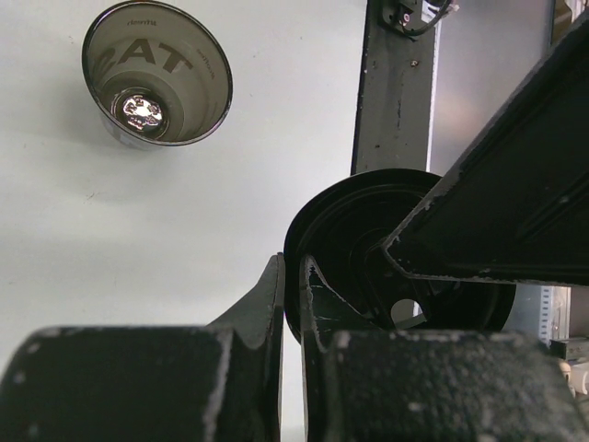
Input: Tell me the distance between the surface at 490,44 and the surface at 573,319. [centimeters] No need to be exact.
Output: 57
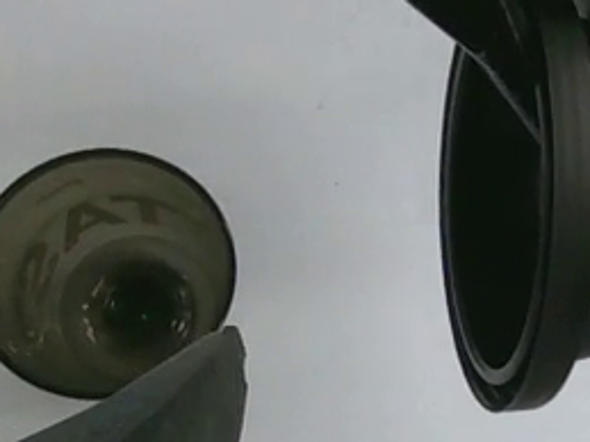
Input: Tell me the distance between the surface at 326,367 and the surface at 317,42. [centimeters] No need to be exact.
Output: 16
